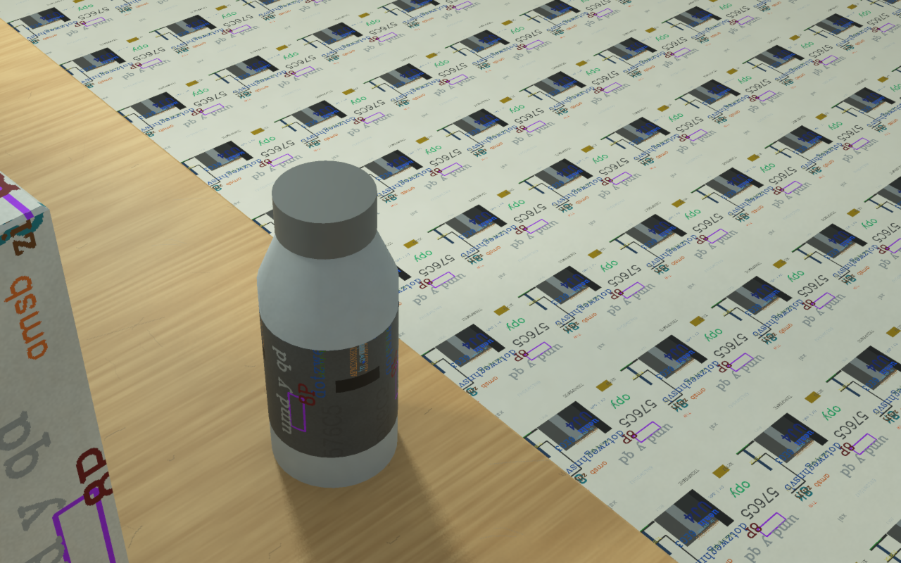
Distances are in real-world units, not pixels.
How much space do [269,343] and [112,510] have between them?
12.6 centimetres

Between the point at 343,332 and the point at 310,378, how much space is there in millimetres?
22

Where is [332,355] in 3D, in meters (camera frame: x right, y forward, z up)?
(-0.035, 0.364, -0.022)

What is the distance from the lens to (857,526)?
3.835 ft

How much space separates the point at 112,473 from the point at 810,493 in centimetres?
92.9

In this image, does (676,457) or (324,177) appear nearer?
(324,177)

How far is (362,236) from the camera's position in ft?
1.15

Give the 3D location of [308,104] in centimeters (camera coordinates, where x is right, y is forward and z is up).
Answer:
(-19.5, 169.3, 24.4)

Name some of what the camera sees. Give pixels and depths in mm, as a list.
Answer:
- bottle [329,327]: 357 mm

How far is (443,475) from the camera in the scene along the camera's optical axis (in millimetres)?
409

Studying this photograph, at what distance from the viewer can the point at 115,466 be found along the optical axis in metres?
0.41

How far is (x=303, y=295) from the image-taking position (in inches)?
13.93

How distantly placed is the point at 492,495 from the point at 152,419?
120 millimetres

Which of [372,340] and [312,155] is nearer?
[372,340]

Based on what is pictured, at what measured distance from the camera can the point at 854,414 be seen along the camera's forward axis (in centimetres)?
128.1

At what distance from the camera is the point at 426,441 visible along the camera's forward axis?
420 millimetres

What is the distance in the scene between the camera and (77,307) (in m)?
0.47

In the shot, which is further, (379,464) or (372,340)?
(379,464)
